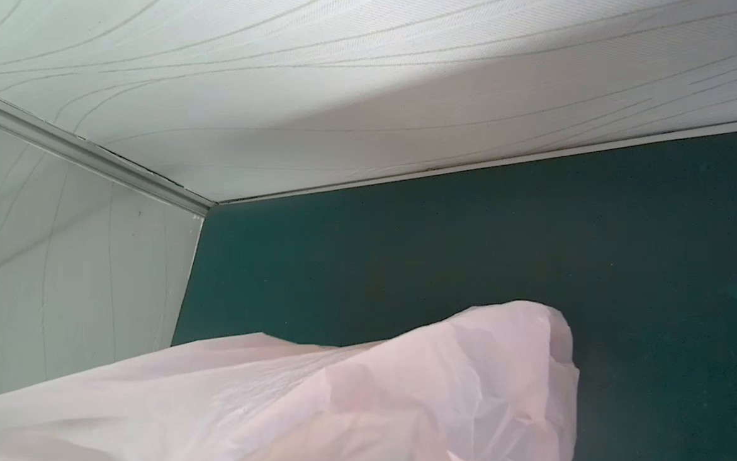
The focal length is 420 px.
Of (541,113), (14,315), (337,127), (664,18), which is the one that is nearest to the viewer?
(664,18)

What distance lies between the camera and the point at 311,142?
0.576 meters

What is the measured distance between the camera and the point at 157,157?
0.723 metres

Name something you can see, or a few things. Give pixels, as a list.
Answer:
- bag (350,434)

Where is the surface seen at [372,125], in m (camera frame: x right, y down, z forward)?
(0.006, -0.116, 0.508)

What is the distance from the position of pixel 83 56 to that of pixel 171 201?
0.374 m

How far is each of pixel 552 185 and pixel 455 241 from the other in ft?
0.401

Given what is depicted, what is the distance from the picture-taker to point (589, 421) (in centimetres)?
36.3

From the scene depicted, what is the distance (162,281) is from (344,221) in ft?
1.355

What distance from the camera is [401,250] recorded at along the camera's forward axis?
21.83 inches

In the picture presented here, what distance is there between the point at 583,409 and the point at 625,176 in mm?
215

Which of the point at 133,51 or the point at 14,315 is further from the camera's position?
the point at 14,315

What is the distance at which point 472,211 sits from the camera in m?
0.509

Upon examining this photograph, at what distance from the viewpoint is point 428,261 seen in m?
0.523

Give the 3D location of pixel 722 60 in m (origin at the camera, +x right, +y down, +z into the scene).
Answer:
(0.268, -0.120, 0.319)

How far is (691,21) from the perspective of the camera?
29.9cm

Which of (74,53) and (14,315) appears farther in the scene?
(14,315)

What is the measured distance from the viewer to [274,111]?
52.4 centimetres
